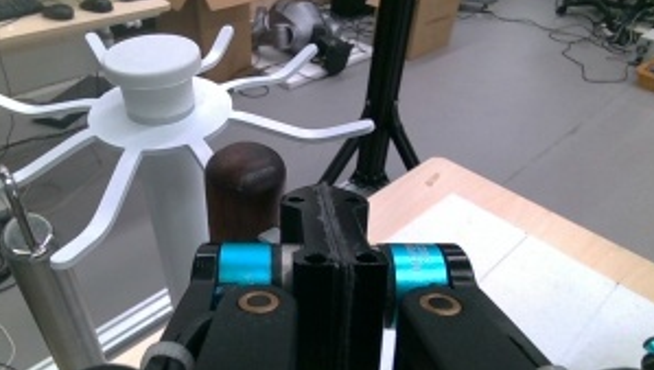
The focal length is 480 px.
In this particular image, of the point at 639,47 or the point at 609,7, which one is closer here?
the point at 639,47

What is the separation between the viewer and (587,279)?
0.669 metres

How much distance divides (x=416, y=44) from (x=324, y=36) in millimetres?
570

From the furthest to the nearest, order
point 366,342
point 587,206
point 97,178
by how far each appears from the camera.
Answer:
point 587,206 → point 97,178 → point 366,342

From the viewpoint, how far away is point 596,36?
127.23 inches

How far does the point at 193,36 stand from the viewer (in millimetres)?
2225

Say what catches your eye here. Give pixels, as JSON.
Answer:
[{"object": "dark wooden knob", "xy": [243, 191]}]

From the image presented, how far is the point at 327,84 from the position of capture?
245.0 centimetres

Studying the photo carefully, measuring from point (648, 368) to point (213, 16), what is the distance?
82.95 inches

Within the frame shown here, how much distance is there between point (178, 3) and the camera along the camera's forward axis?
6.686 feet

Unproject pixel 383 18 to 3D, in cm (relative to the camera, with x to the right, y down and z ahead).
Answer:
(16.3, -49.3, 144.9)

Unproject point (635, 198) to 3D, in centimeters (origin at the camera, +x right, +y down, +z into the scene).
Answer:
(114.5, 5.2, 190.6)

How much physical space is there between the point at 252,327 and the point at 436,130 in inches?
87.15

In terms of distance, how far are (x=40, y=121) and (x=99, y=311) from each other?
1.149 m

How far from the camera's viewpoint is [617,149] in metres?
2.165

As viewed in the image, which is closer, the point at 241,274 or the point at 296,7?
the point at 241,274

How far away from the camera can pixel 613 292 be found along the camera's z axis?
2.147ft

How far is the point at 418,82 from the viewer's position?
257.8 cm
